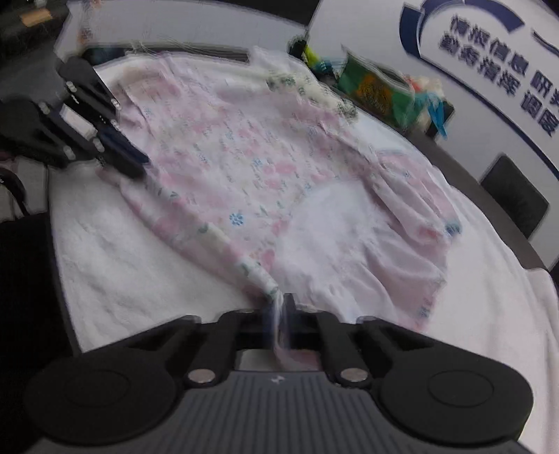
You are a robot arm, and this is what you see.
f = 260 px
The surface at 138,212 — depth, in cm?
Looks like 17.3 cm.
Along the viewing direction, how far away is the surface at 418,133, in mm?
Depth: 784 mm.
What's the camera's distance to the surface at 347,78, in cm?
Maybe 68.7 cm.
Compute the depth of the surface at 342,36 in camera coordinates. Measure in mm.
Maybe 2258 mm.
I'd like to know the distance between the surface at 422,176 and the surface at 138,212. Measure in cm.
It comes to 36.5 cm.
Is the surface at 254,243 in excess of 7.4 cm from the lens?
Yes
